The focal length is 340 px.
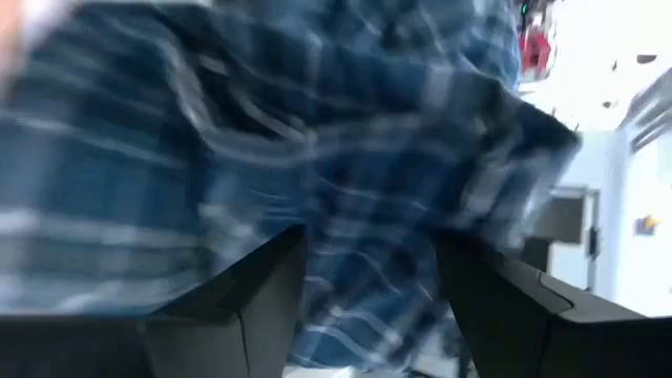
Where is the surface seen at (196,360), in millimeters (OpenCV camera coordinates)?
(-19, 23, 45)

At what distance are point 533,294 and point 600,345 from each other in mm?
15

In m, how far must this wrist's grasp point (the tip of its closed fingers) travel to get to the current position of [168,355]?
0.076

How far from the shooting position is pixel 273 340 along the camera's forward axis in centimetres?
8.1

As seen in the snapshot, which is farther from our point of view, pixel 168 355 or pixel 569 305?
pixel 569 305

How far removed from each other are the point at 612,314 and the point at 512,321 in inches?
0.66

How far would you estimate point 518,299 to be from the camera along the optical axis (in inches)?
2.58

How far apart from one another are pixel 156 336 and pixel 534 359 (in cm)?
6.3

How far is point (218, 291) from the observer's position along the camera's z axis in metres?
0.064

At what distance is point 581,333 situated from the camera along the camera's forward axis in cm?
5.1

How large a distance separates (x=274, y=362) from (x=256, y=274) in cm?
2.6

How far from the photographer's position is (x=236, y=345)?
5.9cm

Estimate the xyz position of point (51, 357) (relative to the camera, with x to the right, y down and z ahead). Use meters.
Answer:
(-0.029, 0.018, 0.035)

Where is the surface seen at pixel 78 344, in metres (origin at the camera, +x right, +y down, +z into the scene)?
(-0.026, 0.016, 0.034)

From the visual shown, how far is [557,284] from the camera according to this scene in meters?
0.067

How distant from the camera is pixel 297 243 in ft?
0.310

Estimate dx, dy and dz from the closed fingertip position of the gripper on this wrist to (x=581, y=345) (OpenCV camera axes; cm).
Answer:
(2.7, 0.5, -5.8)

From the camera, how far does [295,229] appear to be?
0.103m

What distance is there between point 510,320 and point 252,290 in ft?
0.171

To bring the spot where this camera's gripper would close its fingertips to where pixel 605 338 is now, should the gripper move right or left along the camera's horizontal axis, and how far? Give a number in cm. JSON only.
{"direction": "right", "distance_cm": 2.8}

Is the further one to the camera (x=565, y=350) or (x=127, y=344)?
(x=565, y=350)

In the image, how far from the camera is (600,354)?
48 mm
